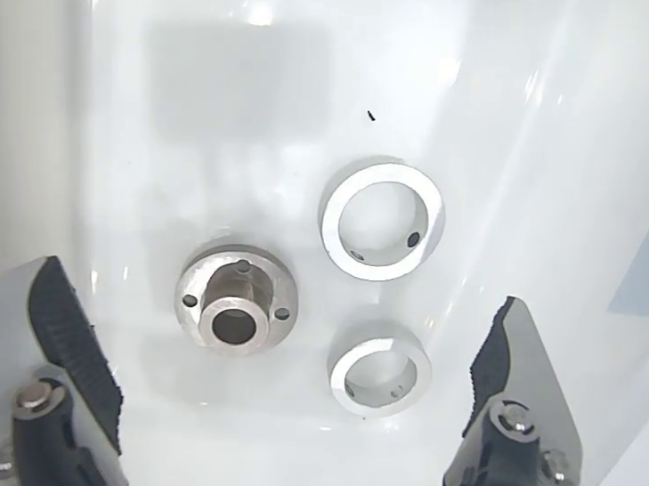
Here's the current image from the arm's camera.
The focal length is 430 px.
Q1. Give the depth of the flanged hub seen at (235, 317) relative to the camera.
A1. 18cm or so.

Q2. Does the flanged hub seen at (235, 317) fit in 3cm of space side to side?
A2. no

